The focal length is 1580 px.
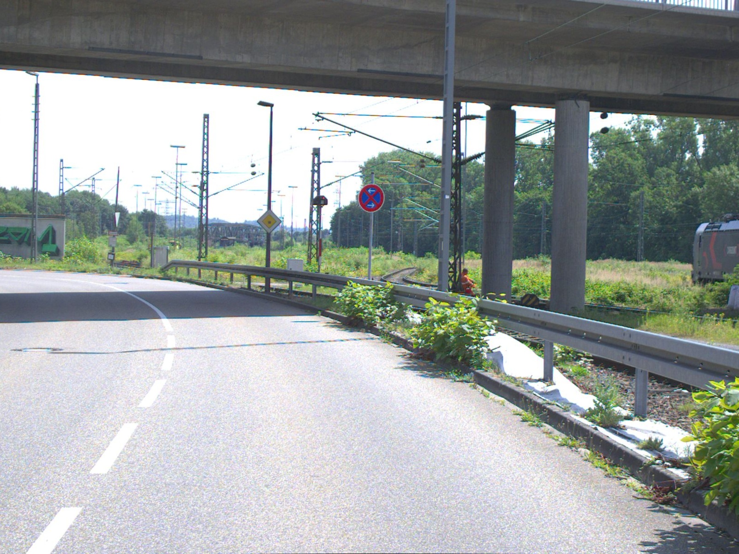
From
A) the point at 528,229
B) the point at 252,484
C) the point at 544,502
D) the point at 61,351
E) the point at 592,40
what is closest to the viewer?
the point at 544,502

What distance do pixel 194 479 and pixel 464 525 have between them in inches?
94.9

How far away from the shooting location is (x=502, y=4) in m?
39.7

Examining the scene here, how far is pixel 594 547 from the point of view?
7.98m

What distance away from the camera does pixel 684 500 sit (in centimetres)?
928

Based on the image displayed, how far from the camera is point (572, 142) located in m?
45.8

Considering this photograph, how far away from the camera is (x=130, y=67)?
45.3 metres

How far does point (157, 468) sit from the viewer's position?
10.9 metres

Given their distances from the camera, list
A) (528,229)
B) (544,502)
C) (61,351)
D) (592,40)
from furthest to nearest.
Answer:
1. (528,229)
2. (592,40)
3. (61,351)
4. (544,502)

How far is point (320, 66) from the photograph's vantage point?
41362 mm

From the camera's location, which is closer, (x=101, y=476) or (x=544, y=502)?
(x=544, y=502)

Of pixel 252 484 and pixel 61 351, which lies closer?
pixel 252 484

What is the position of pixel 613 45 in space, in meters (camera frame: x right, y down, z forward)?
(6.91, -6.54, 44.79)

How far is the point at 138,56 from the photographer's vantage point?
3947 centimetres

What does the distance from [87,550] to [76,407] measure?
728cm

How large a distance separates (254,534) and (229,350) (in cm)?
1467

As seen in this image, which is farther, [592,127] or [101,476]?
[592,127]

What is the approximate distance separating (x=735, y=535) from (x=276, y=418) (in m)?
6.36

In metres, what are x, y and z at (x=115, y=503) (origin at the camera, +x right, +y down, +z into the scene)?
(-1.49, 1.32, 9.28)

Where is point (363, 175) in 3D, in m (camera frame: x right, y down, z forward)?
(-0.12, -2.09, 32.95)

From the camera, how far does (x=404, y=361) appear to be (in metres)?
20.7

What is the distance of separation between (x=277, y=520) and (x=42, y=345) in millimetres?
15917

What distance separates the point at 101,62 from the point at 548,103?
54.5 feet
